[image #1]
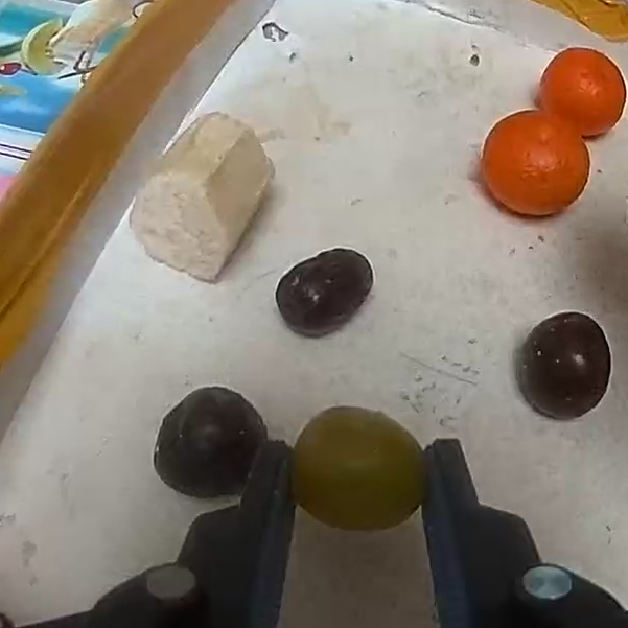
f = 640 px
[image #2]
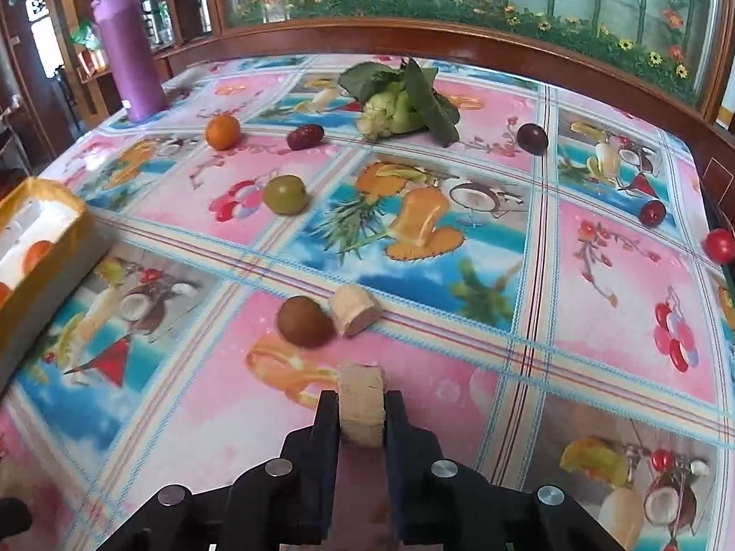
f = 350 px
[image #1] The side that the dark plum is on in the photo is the left.
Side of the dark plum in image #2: right.
